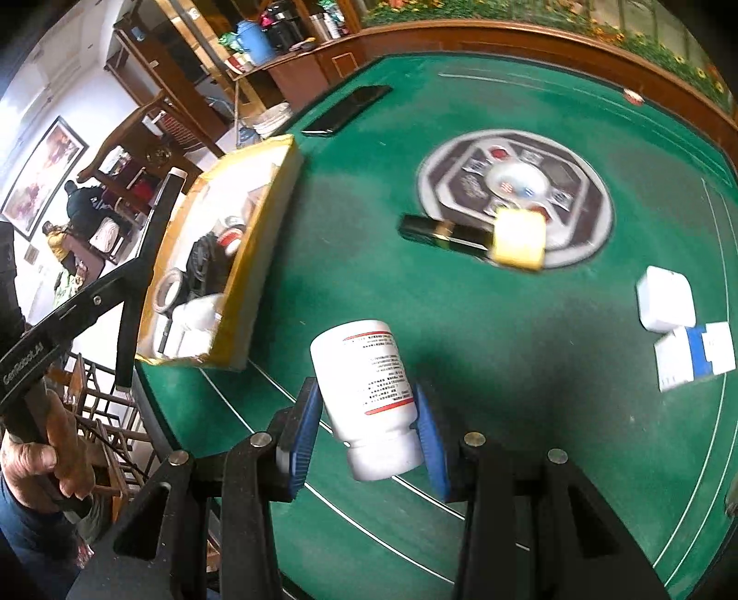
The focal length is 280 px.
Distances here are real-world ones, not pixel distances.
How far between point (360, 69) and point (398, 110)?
27.9cm

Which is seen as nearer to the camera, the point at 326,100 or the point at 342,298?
the point at 342,298

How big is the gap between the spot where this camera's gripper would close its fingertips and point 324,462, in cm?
8.9

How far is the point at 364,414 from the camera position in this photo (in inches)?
3.73

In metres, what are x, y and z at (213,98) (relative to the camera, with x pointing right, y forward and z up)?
(-1.887, 2.384, 2.602)

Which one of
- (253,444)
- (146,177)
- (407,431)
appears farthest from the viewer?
(146,177)

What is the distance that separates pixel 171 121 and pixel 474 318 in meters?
4.626

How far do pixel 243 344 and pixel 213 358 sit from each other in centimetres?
3.5

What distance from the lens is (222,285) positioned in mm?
262

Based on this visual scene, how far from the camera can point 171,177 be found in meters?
0.133

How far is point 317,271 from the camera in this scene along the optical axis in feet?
0.806

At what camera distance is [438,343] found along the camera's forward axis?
18.5 centimetres

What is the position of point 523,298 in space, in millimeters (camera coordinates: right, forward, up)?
(109, 177, 8)

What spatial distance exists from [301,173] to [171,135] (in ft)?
15.427

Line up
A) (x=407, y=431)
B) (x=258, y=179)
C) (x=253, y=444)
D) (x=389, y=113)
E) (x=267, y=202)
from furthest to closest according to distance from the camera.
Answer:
(x=389, y=113) > (x=258, y=179) > (x=267, y=202) > (x=407, y=431) > (x=253, y=444)

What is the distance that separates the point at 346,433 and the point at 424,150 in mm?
291

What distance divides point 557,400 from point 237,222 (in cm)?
35.0

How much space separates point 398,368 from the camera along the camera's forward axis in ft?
0.350

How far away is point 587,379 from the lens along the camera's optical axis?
139 millimetres

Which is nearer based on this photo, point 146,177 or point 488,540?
point 488,540

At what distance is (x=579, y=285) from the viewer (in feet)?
0.539

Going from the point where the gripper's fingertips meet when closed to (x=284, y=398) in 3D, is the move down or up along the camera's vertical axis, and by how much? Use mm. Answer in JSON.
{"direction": "down", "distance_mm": 32}

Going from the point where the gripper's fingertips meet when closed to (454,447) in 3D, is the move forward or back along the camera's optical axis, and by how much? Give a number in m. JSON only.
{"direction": "back", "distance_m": 0.057}

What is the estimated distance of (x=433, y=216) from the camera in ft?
0.755

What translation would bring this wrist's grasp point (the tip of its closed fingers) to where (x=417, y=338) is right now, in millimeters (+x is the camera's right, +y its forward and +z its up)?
(33, 62, 17)

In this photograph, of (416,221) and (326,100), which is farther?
(326,100)

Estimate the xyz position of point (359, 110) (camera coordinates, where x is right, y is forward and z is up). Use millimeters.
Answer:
(-12, 352, 302)
